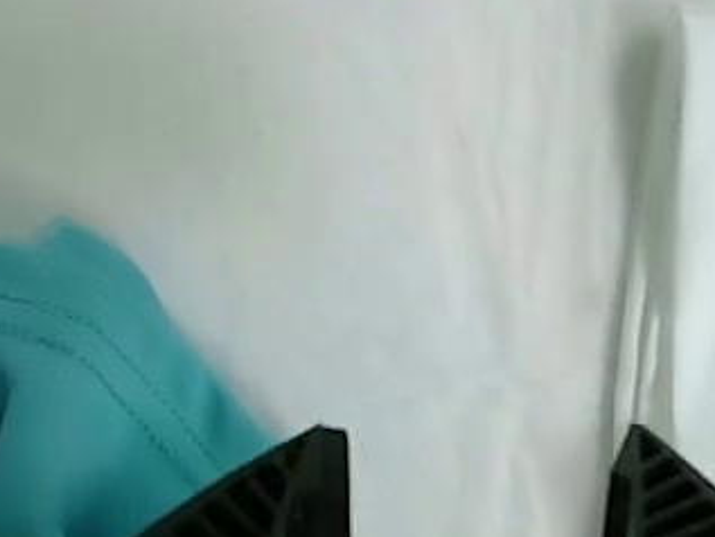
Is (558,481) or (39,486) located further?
(558,481)

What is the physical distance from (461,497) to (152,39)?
118 millimetres

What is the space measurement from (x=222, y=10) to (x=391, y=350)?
79mm

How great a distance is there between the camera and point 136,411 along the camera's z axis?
197mm

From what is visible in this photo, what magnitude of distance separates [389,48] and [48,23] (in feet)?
0.235

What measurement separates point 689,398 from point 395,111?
0.086 m

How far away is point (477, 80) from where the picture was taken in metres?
0.208

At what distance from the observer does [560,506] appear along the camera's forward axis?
22.0 centimetres

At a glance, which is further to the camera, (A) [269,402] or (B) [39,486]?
(A) [269,402]

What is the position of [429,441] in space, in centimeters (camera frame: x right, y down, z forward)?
(1.6, 3.8, 22.2)

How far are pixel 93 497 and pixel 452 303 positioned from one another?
0.082 meters

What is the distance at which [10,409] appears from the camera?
186 millimetres

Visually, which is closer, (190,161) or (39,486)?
(39,486)

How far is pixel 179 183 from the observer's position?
0.721 ft

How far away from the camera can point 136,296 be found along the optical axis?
20.5 centimetres

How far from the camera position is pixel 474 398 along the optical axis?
0.219 m

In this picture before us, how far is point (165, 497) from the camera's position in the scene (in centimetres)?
19.9

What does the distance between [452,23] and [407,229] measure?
4.2cm

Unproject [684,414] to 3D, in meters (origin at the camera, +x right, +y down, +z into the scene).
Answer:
(0.070, 0.031, 0.213)

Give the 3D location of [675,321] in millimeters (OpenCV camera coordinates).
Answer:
(66, 11, 210)

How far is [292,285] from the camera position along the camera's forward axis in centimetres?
22.0
